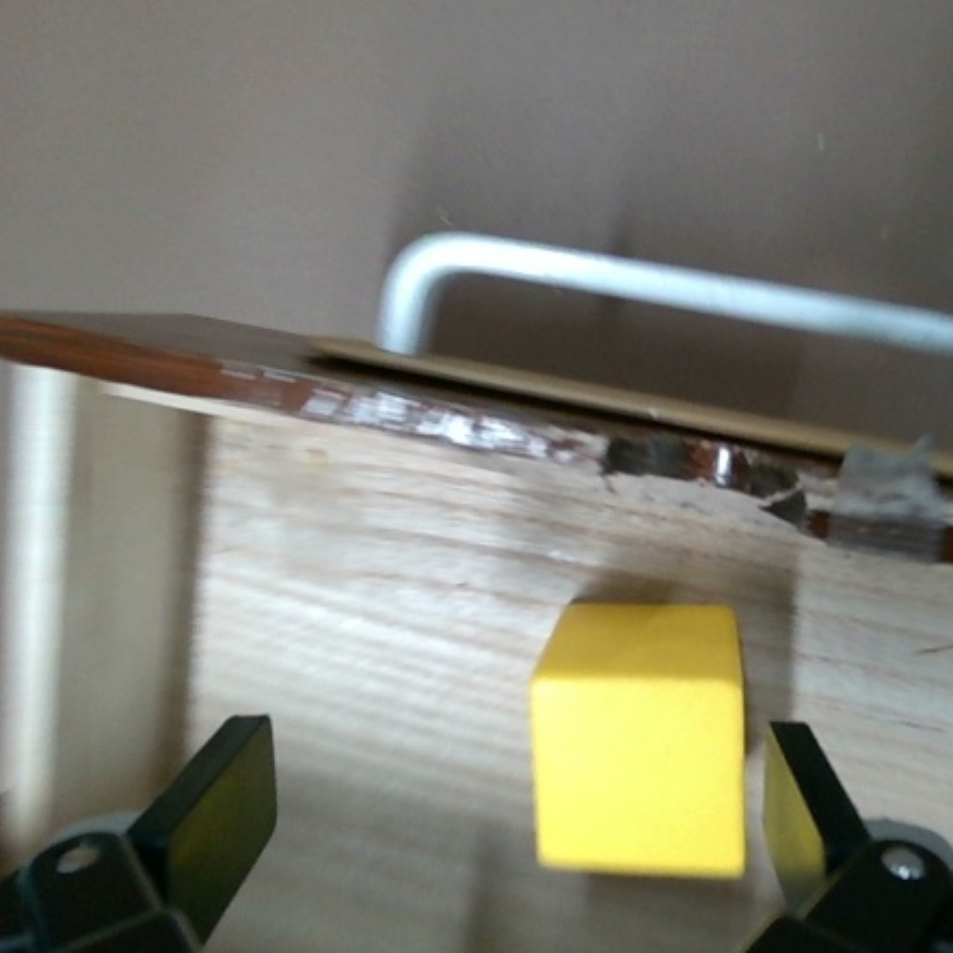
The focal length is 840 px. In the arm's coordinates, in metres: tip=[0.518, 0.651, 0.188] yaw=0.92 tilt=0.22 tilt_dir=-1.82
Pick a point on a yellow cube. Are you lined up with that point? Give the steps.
Yellow cube: pixel (636, 688)
Where the gripper would land: (568, 652)
Offset right in the image ≈ 0.017 m
Offset up in the image ≈ -0.003 m
Image right, in the arm's axes = (cos(yaw), sin(yaw)) = (cos(0.92), sin(0.92)) = (0.606, 0.796)
Image up, in the arm's axes = (-sin(yaw), cos(yaw)) = (-0.796, 0.606)
Move = offset right × image right + offset up × image up = 0.017 × (0.606, 0.796) + (-0.003) × (-0.796, 0.606) = (0.013, 0.012) m
Goal = tip + move = (0.518, 0.651) + (0.013, 0.012) = (0.531, 0.663) m
Distance to move = √(0.013² + 0.012²) = 0.018 m
Lined up (within 0.02 m)? 0.018 < 0.02, so yes
